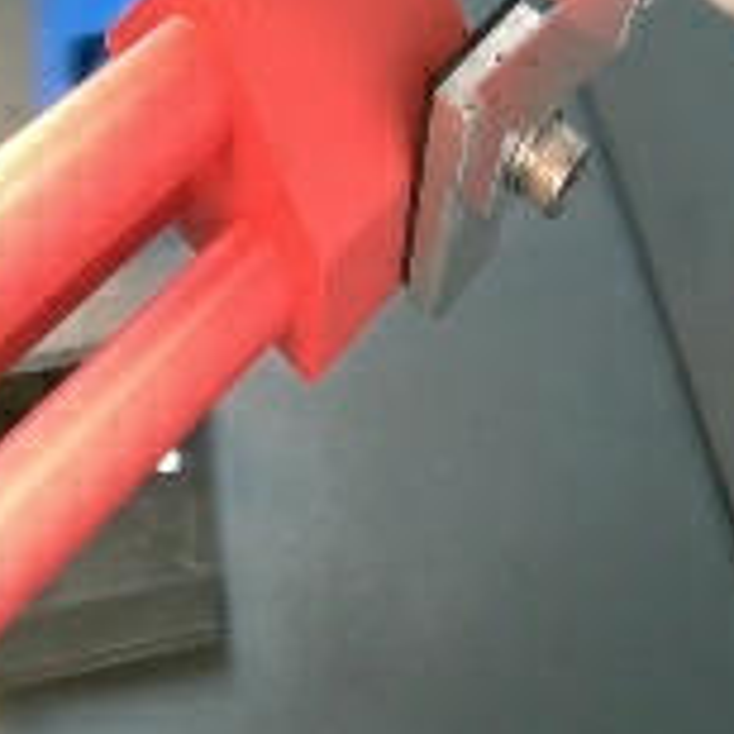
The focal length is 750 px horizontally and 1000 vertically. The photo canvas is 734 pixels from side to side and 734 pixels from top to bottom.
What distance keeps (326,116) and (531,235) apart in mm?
346

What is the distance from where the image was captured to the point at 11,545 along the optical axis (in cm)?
9.6

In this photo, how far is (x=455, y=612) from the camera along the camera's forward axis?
364 mm

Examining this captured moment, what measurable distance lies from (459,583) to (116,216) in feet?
0.967

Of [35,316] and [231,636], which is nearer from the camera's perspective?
[35,316]

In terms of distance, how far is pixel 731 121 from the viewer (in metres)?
0.402

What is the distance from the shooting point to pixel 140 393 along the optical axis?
0.106 meters

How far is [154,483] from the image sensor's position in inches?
14.64

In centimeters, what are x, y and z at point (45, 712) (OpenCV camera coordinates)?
(-14.9, 12.0, 33.9)

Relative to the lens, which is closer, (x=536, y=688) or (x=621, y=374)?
(x=536, y=688)

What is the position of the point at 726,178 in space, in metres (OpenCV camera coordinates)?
(0.187, -0.074, 0.400)

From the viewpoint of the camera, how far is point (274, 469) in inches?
15.15

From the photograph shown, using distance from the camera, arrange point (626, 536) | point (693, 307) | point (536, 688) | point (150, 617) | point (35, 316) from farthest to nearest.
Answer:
point (693, 307), point (626, 536), point (536, 688), point (150, 617), point (35, 316)

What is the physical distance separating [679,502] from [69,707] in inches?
11.94

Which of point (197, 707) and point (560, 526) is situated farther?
point (560, 526)

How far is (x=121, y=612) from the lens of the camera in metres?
0.339

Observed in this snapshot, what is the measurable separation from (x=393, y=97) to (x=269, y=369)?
29.6cm

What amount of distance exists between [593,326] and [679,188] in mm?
74

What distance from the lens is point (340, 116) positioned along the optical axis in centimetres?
11.1

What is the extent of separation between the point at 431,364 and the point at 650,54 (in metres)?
0.192

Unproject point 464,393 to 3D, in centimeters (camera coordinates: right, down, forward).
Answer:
(5.1, 1.0, 40.4)

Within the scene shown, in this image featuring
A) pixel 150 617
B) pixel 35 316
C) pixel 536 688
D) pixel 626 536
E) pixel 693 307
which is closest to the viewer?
pixel 35 316

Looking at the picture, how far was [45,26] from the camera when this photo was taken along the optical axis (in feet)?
1.388
